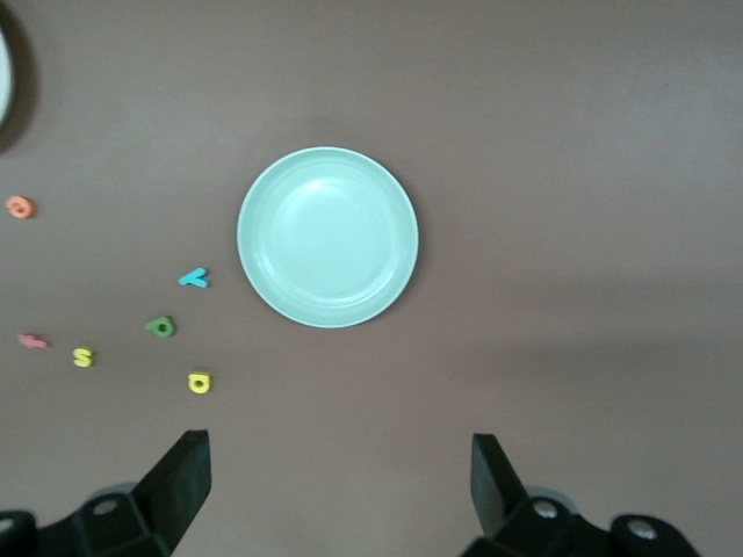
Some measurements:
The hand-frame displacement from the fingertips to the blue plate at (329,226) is 3.7 cm to the left, 7.9 cm up and 35.3 cm forward.
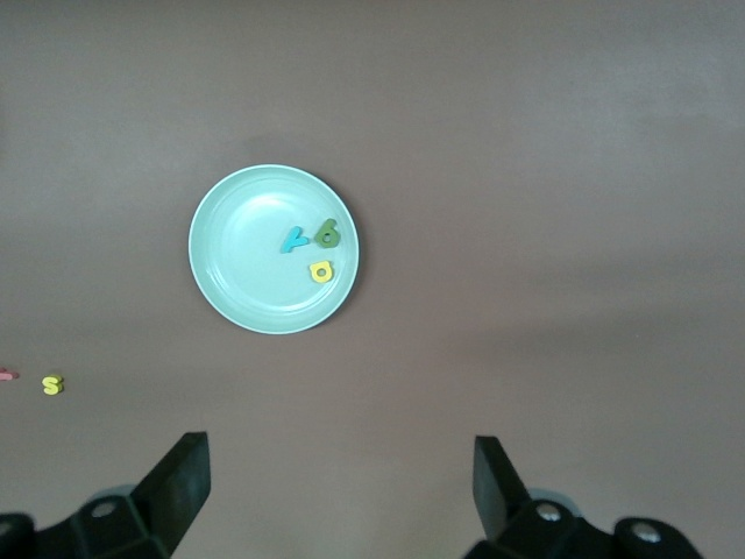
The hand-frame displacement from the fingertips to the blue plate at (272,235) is 10.7 cm to the left, 7.0 cm up and 38.4 cm forward.
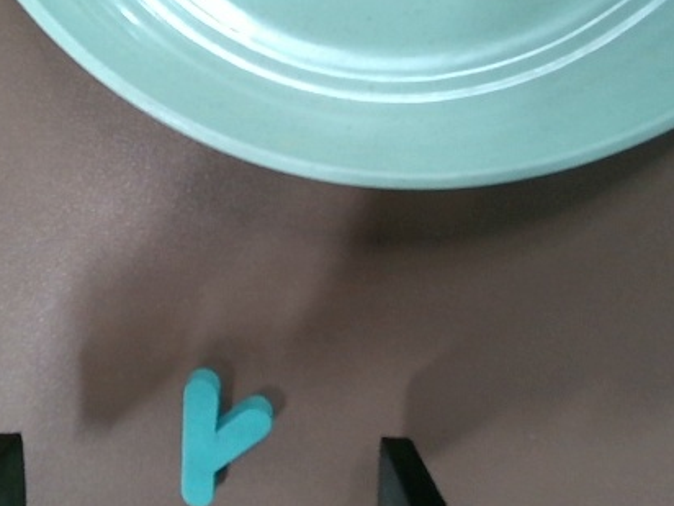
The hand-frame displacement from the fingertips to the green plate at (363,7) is 3.6 cm to the right, 10.9 cm up and 1.4 cm back.
